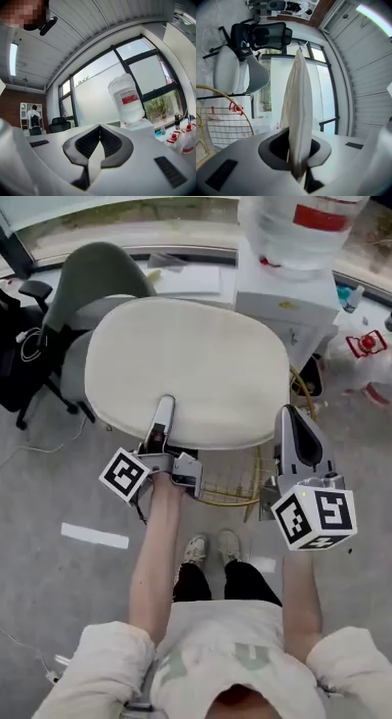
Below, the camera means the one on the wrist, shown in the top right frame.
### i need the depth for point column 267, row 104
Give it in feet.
3.5 feet from the camera.

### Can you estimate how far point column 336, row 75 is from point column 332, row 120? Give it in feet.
4.3 feet or so.

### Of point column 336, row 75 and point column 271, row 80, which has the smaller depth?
I'd say point column 271, row 80.

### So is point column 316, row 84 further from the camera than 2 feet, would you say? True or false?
true

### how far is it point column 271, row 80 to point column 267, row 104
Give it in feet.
Looks like 1.7 feet.

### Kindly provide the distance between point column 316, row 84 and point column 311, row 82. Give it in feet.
About 0.4 feet apart.

